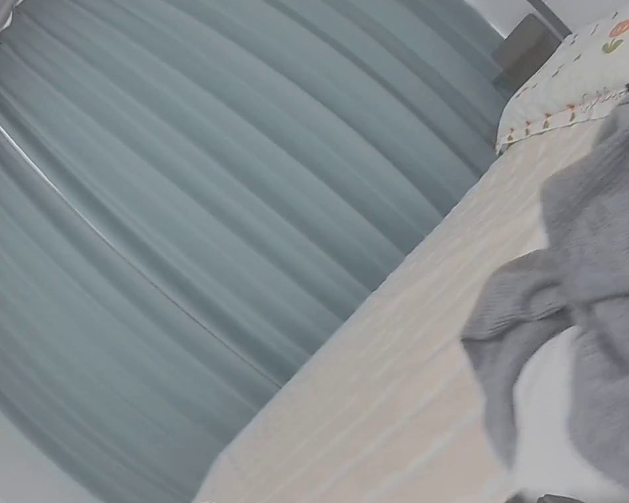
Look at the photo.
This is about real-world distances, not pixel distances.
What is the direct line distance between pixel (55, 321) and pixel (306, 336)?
1.37 m
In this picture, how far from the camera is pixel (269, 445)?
0.69 m
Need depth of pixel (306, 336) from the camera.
1.42 m
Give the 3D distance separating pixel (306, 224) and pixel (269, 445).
0.86 m
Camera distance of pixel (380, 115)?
1.28 m
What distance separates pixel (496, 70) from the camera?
1.21 m
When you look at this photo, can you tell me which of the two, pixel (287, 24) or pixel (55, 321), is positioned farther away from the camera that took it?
pixel (55, 321)
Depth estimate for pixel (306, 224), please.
1.37 m
